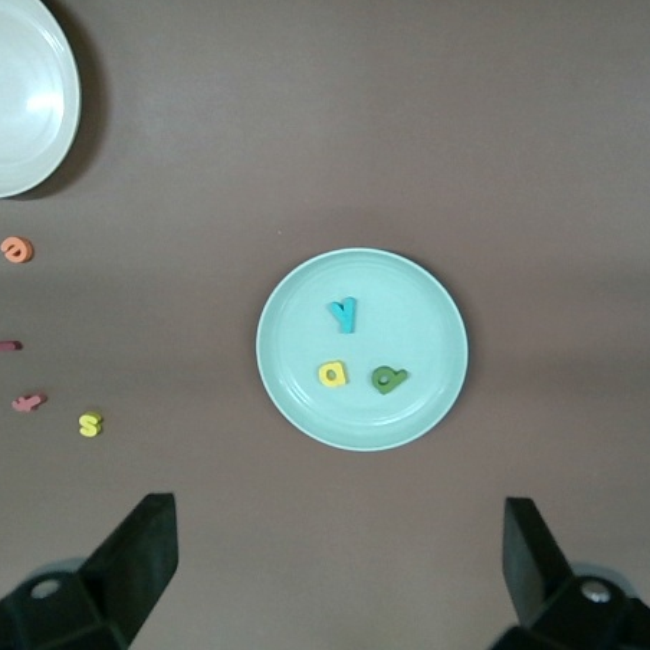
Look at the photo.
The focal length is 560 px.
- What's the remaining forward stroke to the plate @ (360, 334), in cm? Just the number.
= 37.7
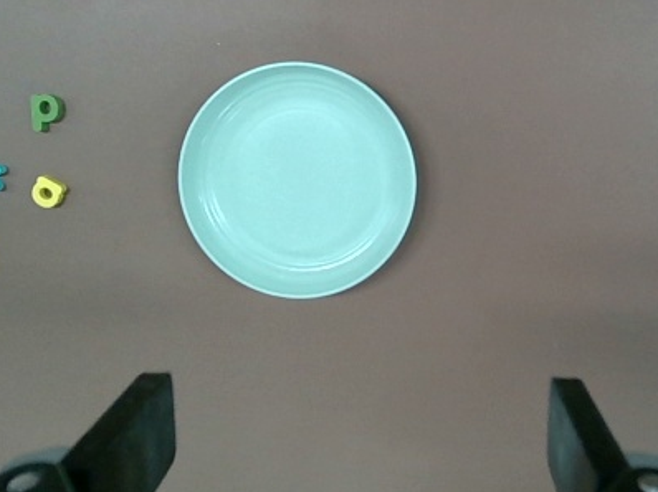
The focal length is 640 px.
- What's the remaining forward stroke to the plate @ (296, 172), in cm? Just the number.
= 39.1
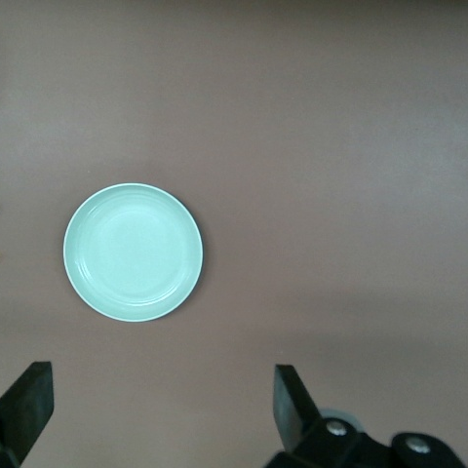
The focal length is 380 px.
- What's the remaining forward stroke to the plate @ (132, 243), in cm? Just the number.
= 39.5
